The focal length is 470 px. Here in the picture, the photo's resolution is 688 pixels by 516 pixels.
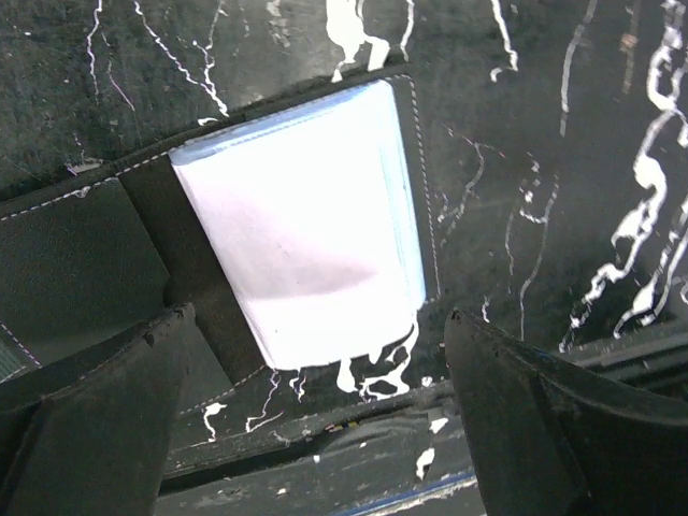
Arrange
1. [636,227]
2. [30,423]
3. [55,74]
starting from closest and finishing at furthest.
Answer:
[30,423]
[55,74]
[636,227]

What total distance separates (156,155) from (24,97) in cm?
3.7

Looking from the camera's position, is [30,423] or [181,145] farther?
[181,145]

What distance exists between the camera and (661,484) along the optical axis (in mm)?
58

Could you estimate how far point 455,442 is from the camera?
289mm

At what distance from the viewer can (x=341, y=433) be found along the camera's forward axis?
25.3 centimetres

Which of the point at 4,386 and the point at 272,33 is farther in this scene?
the point at 272,33

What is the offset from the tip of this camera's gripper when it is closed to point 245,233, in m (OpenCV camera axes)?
(-0.024, -0.027, 0.005)

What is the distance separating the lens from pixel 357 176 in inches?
6.09

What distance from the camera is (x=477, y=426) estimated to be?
0.121m

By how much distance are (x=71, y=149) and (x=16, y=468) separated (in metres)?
0.101

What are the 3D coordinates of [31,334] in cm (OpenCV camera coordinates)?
(-10.7, 2.6, 15.3)

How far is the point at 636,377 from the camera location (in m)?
0.312

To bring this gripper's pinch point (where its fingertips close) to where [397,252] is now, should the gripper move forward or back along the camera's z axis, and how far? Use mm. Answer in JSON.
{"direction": "forward", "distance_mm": 26}

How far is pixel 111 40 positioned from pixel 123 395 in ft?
0.311

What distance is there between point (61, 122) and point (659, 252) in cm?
27.8

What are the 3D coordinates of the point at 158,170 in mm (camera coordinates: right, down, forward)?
(-58, -27, 142)

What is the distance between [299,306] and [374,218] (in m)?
0.045

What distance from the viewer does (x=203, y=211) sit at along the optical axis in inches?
5.76

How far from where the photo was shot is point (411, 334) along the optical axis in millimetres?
222

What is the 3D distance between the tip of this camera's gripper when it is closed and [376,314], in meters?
0.040

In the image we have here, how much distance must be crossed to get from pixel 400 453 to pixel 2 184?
0.789 ft

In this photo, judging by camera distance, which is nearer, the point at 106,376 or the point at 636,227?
the point at 106,376

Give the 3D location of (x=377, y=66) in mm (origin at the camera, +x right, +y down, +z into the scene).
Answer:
(11, -62, 152)

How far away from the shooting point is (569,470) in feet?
0.253

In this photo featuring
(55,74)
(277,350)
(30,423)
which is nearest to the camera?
(30,423)

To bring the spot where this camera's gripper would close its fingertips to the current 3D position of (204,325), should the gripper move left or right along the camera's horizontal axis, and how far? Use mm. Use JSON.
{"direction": "left", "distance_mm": 44}
